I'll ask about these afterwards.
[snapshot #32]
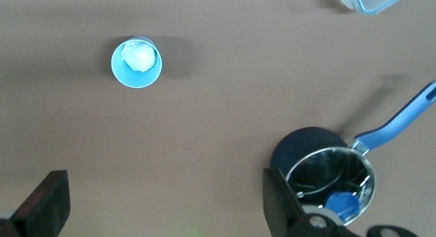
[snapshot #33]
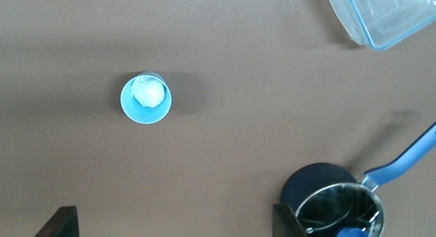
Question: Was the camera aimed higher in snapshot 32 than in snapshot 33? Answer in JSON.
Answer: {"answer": "no"}

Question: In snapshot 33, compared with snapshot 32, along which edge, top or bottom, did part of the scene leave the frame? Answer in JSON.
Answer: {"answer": "bottom"}

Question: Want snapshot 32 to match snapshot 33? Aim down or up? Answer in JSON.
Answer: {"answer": "up"}

